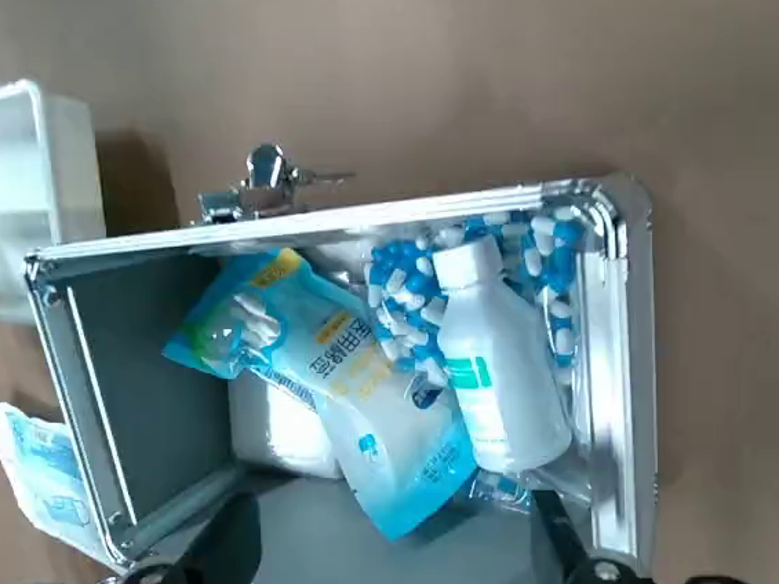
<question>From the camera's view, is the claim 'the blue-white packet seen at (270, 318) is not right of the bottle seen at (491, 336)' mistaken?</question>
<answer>No</answer>
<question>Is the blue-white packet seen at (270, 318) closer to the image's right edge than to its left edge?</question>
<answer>No</answer>
